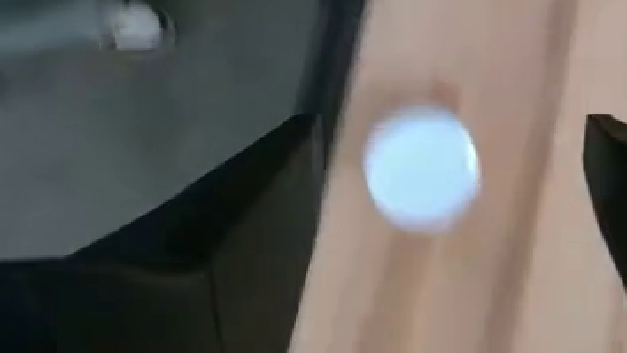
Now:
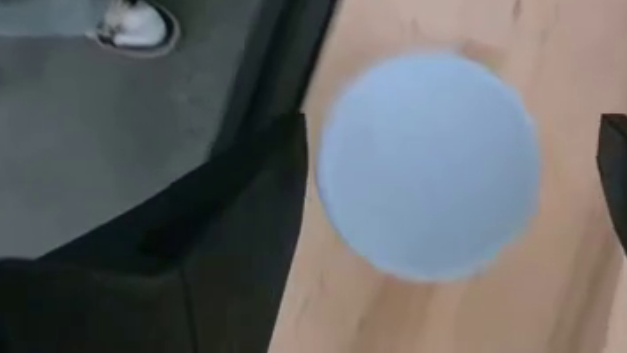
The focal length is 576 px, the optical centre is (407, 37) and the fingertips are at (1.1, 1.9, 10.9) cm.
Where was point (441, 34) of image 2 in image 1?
[420, 74]
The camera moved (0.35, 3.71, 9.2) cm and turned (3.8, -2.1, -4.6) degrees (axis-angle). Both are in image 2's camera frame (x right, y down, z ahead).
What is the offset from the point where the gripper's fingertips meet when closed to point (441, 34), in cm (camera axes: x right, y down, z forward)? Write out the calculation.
In image 1: (420, 74)
Lens distortion: small
Corrected for the turn = (420, 74) rotated by (-3.8, 2.1, 4.6) degrees = (437, 114)
Parallax in y = 114 − 34 = 80 px
Pixels from centre = 114 − 37 = 77 px
Depth = (focal length × move down − pixels from centre × move ahead) ÷ parallax = (576 × 3.71 − 77 × 9.2) ÷ 80 = (2136.96 − 708.4) ÷ 80 = 1428.56 ÷ 80 = 17.9 cm
Right of the camera = (x − centre x) × depth ÷ focal length = (441 − 407) × 17.9 ÷ 576 = 1.1 cm
Down from the camera = (y − centre y) × depth ÷ focal length = (34 − 37) × 17.9 ÷ 576 = -0.1 cm
Offset = (right, down, depth) − fingertips = (1.1, -0.1, 17.9) − (1.1, 1.9, 10.9) = (0.0, -2.0, 7.0) cm
Between the fingers? no
